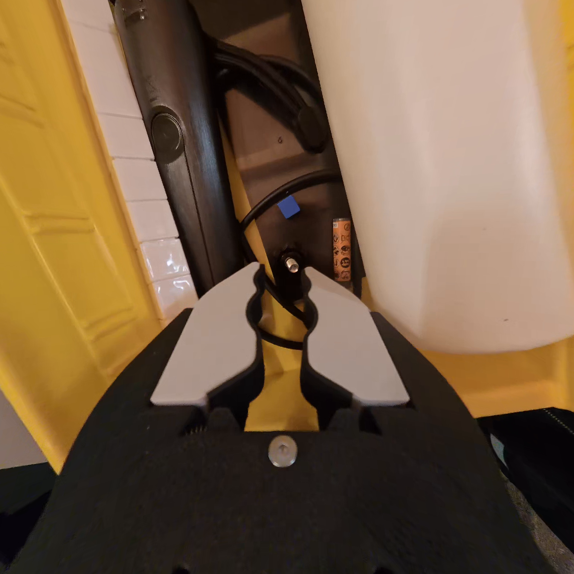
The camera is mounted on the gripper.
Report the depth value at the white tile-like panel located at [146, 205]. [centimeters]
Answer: About 12.1 centimeters
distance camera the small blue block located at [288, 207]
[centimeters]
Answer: About 14.0 centimeters
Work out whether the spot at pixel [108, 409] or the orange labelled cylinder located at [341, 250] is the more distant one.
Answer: The orange labelled cylinder located at [341, 250]
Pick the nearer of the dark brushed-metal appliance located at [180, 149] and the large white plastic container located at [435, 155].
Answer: The large white plastic container
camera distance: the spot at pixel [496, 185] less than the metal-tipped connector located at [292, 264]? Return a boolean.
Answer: True
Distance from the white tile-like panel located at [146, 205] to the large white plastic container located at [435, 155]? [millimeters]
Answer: About 126 millimeters
